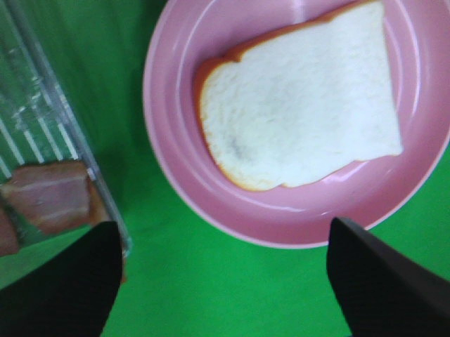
The sideways and vertical offset from the gripper's axis to the bread slice at pixel x=302, y=119 is 52 mm to the right and 14 mm up.
The axial distance from the jaws to the bread slice at pixel x=302, y=119 is 113 mm.
